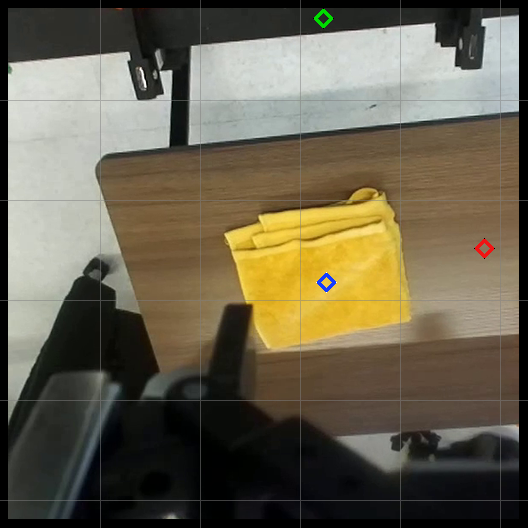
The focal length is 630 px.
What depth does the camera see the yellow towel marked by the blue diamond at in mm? Looks like 708 mm.
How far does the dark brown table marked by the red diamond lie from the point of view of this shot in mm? Looks like 708 mm.
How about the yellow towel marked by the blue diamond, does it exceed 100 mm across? Yes
